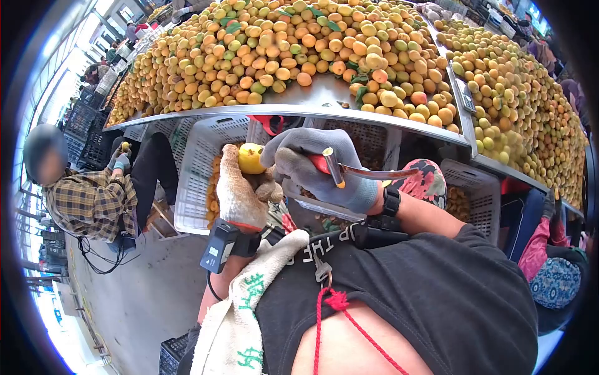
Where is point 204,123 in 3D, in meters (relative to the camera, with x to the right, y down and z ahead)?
(-0.509, -0.337, 0.826)

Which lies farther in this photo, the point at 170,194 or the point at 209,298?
the point at 170,194

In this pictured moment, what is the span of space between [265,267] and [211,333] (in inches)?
4.19

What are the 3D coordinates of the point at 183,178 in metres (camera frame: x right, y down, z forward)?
(-0.567, -0.056, 0.752)

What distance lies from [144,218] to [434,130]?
3.806 feet

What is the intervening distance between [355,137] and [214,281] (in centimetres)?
90.8

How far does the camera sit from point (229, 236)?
0.211 meters

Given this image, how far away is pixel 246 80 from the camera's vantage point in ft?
1.760

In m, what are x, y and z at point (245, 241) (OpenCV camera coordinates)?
(-0.084, 0.070, 0.251)

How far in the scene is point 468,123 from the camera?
0.403m

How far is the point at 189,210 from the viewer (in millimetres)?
774

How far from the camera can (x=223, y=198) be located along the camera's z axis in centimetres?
24.3

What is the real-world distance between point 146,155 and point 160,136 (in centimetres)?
12.5

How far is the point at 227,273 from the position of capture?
24.5 centimetres

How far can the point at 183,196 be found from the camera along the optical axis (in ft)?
2.457

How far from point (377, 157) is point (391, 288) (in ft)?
2.597

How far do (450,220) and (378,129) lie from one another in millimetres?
791

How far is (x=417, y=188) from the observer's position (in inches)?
14.61

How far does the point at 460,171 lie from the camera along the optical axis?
607mm
